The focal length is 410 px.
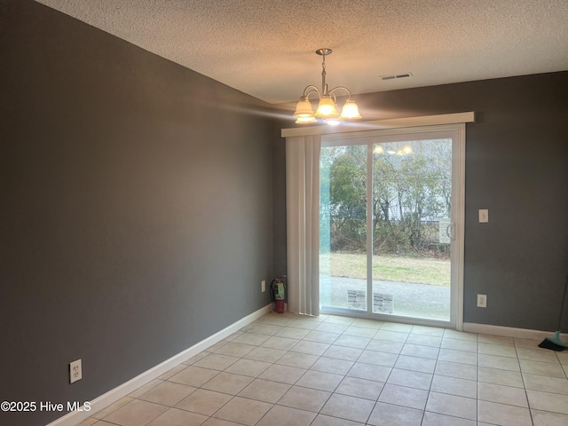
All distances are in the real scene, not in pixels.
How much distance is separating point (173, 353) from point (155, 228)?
101 centimetres

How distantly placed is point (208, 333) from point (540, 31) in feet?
11.0

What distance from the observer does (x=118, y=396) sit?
2.73m

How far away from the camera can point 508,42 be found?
2.85 meters

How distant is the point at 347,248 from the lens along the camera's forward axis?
14.9 ft

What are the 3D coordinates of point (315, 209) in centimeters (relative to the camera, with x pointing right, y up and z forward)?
(34, 3, 453)

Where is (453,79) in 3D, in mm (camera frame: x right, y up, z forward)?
(1547, 1222, 3797)

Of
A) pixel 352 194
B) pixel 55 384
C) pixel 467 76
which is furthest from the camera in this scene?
pixel 352 194

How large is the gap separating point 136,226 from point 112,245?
238 mm

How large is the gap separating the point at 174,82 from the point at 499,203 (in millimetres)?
3031

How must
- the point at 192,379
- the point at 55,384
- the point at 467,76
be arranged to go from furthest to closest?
the point at 467,76, the point at 192,379, the point at 55,384

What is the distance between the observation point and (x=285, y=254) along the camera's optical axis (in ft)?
15.6

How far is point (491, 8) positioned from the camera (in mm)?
2316

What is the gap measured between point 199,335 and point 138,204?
1317 mm

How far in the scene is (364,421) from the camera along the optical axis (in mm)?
2443

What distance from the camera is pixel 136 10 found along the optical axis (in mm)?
2344

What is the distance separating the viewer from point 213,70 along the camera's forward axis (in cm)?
343

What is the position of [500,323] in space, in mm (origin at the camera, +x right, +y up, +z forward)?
(2019, -1028, 3859)

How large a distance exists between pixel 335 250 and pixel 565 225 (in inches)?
84.6

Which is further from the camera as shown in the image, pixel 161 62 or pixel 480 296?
pixel 480 296

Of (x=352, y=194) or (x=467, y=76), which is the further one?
(x=352, y=194)

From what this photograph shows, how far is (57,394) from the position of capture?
7.67 feet

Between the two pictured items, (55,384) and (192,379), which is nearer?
(55,384)
